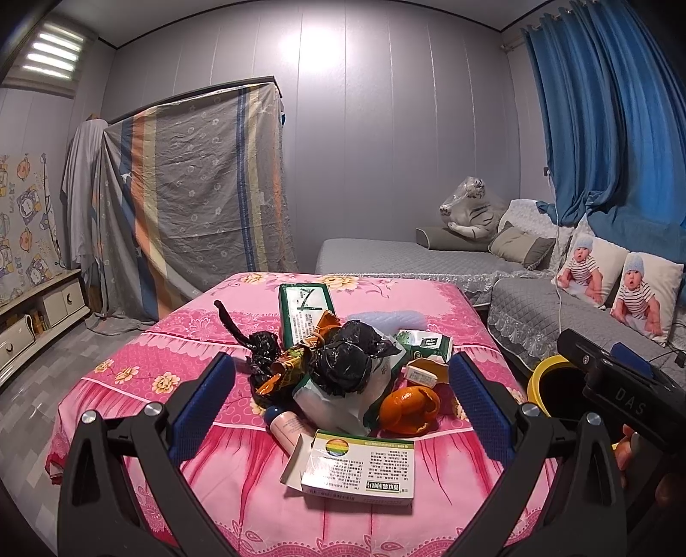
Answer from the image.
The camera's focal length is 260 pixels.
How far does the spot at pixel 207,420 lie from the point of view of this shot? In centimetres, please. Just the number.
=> 7.8
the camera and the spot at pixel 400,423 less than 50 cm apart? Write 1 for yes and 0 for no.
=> 1
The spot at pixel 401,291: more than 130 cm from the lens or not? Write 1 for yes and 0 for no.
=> 0
